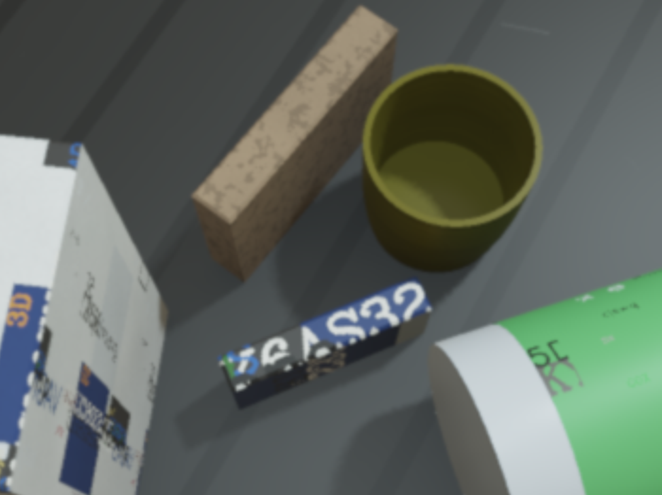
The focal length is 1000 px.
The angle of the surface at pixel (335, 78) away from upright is 88 deg.
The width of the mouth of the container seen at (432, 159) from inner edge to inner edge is 4.0 cm.
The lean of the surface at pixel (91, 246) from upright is 0 deg.
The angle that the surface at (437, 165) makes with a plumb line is 90 deg.
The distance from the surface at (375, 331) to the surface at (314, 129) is 5.2 cm.
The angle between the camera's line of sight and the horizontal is 70 deg.
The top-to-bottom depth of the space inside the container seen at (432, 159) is 3.6 cm.
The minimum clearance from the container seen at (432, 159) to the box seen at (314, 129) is 0.7 cm.
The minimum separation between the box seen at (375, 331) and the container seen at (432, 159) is 0.7 cm.
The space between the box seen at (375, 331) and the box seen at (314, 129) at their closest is 2.3 cm.
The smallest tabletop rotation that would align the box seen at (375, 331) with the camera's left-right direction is 23 deg.
